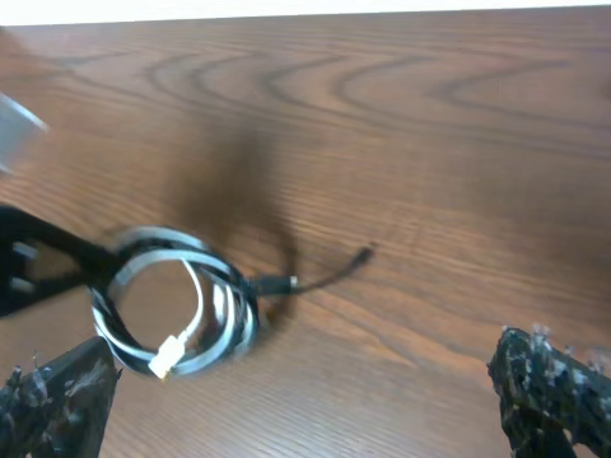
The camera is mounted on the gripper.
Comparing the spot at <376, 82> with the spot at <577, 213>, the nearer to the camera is the spot at <577, 213>.
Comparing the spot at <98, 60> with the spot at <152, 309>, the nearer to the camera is the spot at <152, 309>.
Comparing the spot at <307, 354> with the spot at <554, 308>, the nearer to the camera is the spot at <554, 308>.
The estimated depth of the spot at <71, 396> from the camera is 0.08 m.
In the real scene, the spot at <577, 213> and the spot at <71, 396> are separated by 0.34 m, point to point.
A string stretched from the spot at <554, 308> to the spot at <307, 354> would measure 0.18 m.
